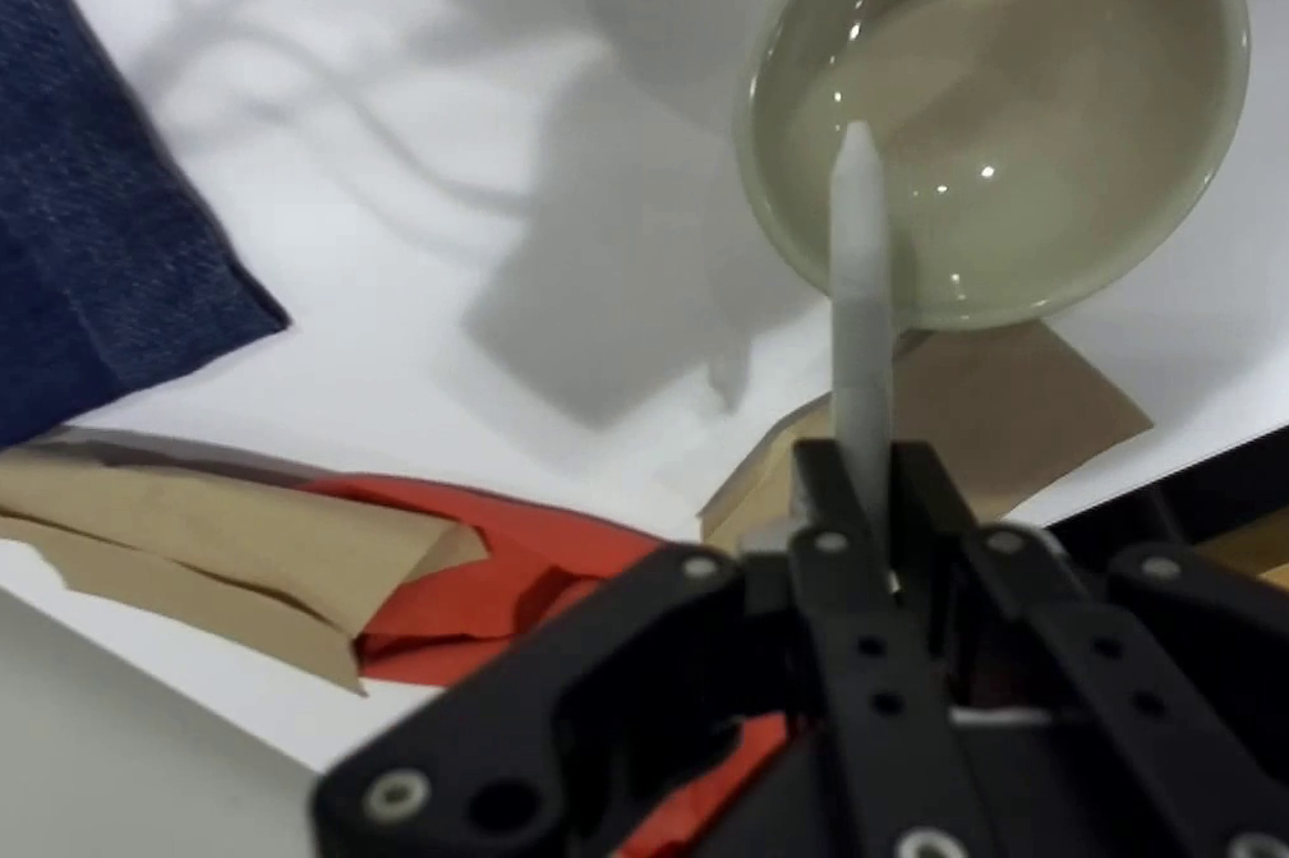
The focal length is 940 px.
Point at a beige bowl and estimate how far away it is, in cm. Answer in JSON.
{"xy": [1032, 58], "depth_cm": 29.2}
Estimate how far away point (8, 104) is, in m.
0.342
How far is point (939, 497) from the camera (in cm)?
14.4
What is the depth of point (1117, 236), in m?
0.285
